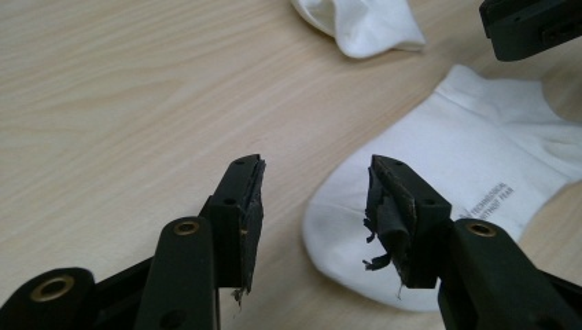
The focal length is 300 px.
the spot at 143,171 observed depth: 140 millimeters.
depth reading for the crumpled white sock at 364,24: 201 millimeters.
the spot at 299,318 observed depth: 115 millimeters.
